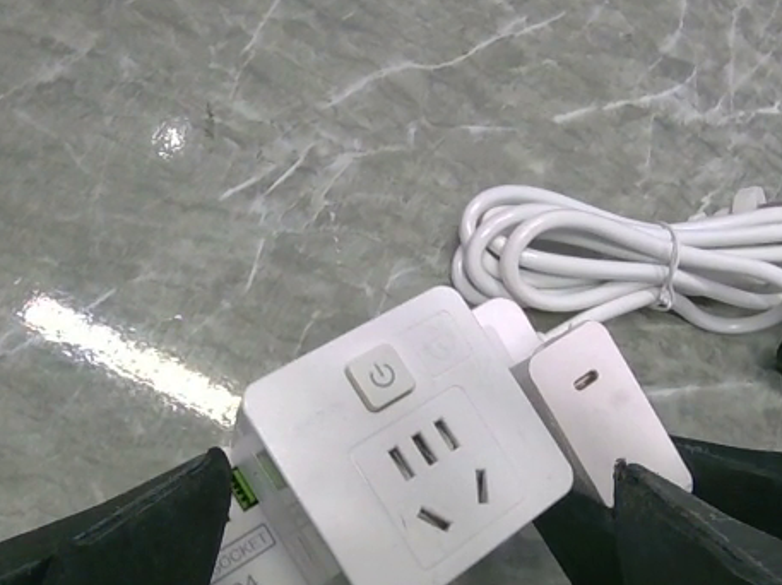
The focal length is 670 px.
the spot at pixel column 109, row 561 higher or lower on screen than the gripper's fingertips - lower
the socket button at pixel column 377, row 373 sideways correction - left by 9 mm
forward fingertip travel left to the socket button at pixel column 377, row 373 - 16 mm
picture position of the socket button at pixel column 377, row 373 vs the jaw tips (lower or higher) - higher
